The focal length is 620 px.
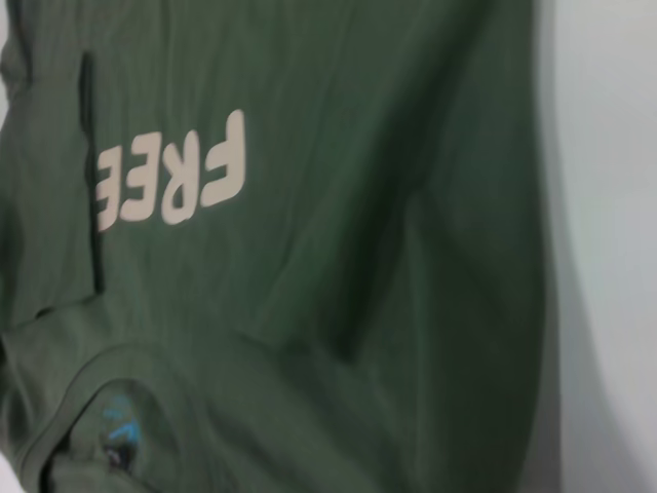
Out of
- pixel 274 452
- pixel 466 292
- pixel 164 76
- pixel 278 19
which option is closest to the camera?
pixel 466 292

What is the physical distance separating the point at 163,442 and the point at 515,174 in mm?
218

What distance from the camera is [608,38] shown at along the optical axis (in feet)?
0.654

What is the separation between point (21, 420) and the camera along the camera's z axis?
0.427m

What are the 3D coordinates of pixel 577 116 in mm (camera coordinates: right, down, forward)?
(78, -43, 202)

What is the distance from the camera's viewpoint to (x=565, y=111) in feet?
0.672

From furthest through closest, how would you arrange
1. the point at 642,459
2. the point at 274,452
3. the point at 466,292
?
the point at 274,452, the point at 466,292, the point at 642,459

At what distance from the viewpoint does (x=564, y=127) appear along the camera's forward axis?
0.204 metres

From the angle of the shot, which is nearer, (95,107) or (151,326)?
(151,326)

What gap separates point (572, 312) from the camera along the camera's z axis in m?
0.193

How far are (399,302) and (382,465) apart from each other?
0.058 m

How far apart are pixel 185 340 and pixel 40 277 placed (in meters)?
0.182

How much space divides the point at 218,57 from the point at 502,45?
0.174 meters

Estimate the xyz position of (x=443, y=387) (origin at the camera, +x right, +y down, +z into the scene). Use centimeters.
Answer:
(3.6, 4.5, 20.7)

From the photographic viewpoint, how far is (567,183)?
200 millimetres

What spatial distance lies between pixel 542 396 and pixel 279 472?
0.114 meters

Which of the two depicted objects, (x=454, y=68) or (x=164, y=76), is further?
(x=164, y=76)

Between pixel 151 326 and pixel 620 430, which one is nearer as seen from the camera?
pixel 620 430

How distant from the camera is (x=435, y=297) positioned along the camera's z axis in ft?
0.706

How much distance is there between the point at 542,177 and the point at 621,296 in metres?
0.046

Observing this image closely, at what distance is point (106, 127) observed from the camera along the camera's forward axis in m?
0.413

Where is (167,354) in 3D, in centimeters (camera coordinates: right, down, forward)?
(-8.7, 5.4, 32.4)

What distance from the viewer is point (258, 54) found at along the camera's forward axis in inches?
12.44
